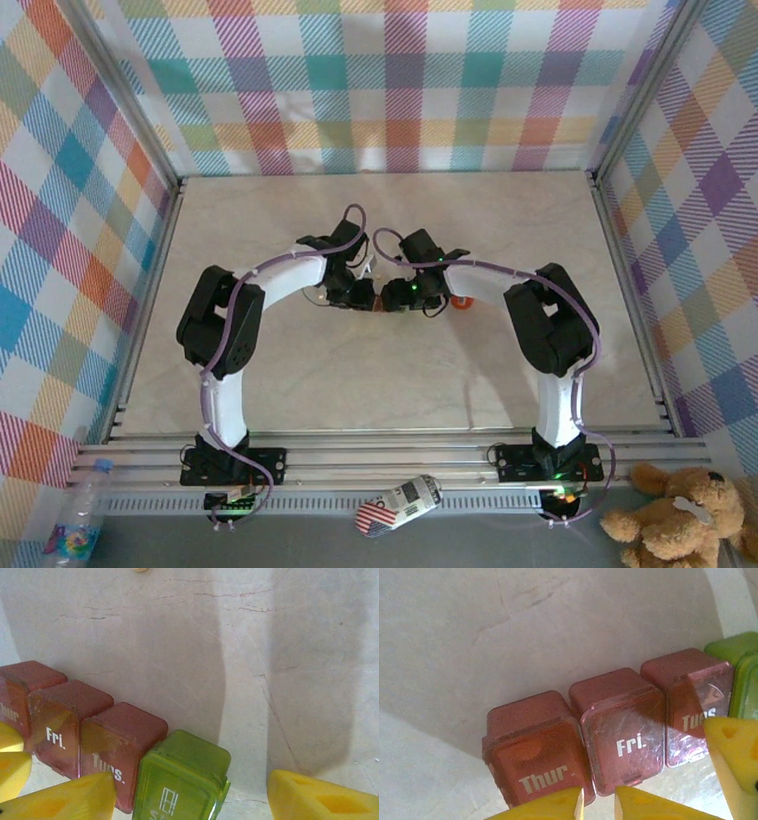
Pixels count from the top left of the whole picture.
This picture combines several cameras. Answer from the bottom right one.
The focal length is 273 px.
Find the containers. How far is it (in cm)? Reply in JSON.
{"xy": [614, 731], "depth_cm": 8.7}
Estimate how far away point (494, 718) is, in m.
0.087
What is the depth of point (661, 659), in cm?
10.6
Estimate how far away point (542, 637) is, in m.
0.096
